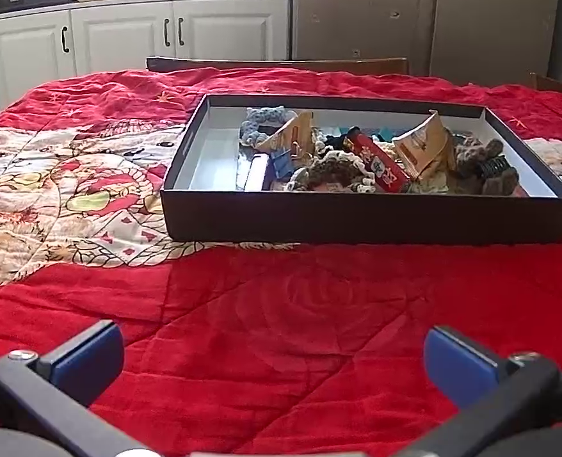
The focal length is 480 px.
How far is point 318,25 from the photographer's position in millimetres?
1400

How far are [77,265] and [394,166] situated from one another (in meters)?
0.253

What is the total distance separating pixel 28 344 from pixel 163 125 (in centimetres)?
33.9

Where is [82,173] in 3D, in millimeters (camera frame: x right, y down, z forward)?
(-189, -52, 426)

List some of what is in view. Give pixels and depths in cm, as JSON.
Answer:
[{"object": "red quilted cloth", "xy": [285, 304], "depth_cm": 28.6}, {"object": "red packet", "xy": [377, 164], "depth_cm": 38.5}]

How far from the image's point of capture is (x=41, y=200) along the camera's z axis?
384mm

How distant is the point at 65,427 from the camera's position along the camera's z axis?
0.222 feet

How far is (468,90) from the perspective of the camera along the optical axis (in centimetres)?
67.0

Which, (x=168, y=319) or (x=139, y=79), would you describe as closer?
(x=168, y=319)

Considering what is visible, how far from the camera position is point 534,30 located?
4.496 feet

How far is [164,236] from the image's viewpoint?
0.344 metres

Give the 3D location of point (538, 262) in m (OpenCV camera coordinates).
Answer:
(0.194, 0.027, 0.322)

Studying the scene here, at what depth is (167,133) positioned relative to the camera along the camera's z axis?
1.643 ft

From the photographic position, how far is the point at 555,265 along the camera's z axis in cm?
31.7

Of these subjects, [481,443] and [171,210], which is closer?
[481,443]

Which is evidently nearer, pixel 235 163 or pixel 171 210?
pixel 171 210

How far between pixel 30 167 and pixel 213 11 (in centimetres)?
148.0

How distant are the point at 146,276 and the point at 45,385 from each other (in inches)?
8.91
